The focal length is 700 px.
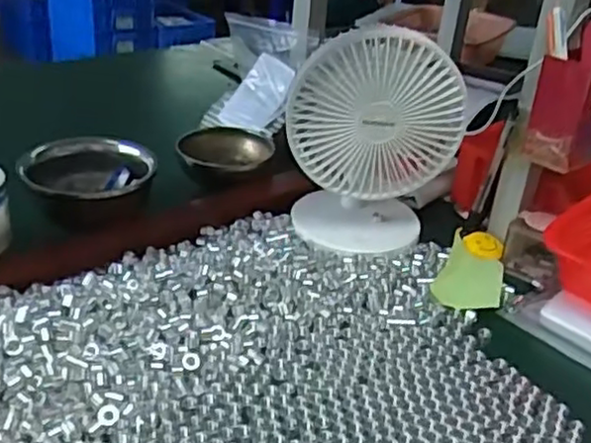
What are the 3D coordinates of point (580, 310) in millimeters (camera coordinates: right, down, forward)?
(246, 76, 590)

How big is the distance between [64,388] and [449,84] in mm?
405

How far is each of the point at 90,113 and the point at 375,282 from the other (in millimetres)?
2158

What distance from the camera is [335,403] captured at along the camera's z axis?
1.653 ft

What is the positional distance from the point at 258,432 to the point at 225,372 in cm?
6.3

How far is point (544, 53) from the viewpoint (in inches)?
23.91

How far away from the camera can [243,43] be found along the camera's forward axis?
91.8 cm

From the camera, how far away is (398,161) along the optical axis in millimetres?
672

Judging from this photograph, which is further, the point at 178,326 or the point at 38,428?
the point at 178,326

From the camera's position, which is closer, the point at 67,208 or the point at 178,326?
the point at 178,326

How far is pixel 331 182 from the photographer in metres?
0.674

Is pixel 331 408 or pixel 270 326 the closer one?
pixel 331 408

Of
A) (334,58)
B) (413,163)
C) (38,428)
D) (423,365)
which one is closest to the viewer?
(38,428)

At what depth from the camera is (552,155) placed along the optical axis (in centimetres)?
61.2

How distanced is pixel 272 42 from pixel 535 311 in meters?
0.464

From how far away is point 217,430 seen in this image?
0.475 meters

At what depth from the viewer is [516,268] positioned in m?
0.698

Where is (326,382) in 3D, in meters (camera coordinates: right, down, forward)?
(0.023, 0.121, 0.525)

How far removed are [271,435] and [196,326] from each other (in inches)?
4.65

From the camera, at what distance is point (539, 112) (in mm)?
622

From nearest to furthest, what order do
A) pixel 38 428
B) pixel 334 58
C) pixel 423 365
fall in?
pixel 38 428 < pixel 423 365 < pixel 334 58

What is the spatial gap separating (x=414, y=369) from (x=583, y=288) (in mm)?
178

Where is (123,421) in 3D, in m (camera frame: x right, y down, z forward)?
(-0.114, 0.133, 0.468)
